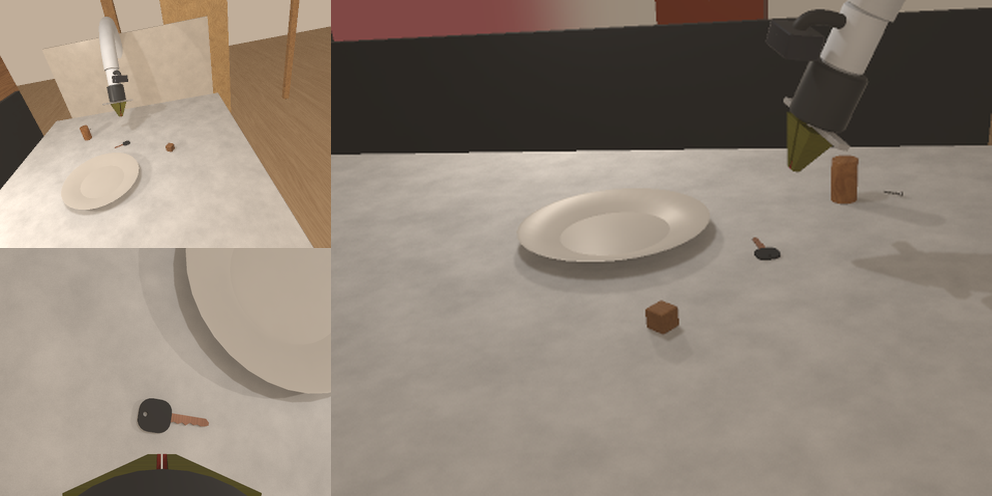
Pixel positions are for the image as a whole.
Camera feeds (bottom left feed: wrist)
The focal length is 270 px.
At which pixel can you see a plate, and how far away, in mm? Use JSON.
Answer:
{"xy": [269, 310], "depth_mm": 269}

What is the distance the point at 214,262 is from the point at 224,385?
115 millimetres

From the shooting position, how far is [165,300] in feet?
0.818

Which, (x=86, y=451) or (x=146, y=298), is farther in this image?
(x=146, y=298)

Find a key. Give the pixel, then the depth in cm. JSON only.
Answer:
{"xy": [163, 416], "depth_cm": 22.7}

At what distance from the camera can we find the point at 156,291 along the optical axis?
249mm

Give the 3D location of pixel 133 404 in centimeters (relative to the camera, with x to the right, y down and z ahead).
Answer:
(-2.6, 2.7, 22.6)

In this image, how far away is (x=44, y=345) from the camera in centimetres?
21.7

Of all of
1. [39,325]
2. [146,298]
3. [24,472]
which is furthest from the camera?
[146,298]

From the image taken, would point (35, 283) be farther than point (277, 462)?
No

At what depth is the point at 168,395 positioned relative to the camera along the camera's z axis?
23.4 cm

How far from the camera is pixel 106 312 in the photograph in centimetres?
23.4

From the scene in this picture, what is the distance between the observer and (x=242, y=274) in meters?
0.269

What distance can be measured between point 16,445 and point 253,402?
0.652 ft

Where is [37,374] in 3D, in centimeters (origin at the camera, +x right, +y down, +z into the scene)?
(-10.0, 0.2, 21.2)

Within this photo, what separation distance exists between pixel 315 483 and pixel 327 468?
0.020 m

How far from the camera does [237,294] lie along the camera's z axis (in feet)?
0.866

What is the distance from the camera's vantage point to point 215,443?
0.776 ft

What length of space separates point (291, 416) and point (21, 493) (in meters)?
0.235
